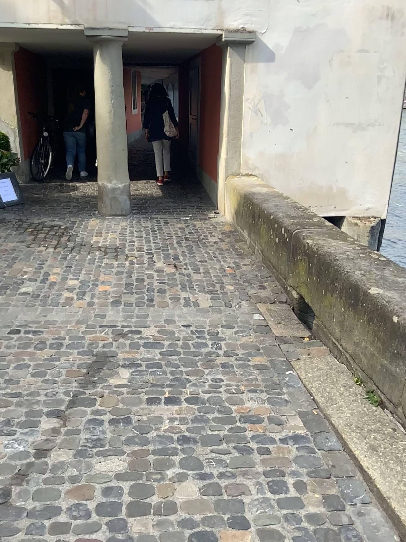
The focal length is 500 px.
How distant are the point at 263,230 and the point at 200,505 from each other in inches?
125

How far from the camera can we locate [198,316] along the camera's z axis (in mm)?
3785

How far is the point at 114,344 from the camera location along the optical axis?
330cm

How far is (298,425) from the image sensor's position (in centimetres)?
256

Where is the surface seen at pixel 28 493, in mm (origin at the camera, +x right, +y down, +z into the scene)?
(-711, 907, 2031)

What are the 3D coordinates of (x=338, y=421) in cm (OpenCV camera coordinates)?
(69, 77, 257)

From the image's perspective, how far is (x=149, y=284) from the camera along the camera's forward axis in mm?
4302

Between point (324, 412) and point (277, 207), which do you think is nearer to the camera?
point (324, 412)

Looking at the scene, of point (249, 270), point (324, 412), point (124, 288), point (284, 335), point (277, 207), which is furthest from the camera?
point (249, 270)

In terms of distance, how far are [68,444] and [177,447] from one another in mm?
511

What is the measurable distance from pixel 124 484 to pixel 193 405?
2.26ft

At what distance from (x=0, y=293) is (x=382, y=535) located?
3.27m

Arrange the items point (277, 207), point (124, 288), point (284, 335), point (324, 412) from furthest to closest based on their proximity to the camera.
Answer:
point (277, 207) → point (124, 288) → point (284, 335) → point (324, 412)

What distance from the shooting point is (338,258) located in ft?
10.8

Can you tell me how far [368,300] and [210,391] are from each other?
102cm

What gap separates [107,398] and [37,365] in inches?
22.2

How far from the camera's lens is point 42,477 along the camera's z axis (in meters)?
2.12

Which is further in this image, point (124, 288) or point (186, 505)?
point (124, 288)

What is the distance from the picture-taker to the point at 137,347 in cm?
329

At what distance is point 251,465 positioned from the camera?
2284 millimetres

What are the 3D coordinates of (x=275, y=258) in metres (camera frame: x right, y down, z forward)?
(0.67, -0.12, 4.62)

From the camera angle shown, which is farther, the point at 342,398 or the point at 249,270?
the point at 249,270

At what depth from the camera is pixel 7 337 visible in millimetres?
3317
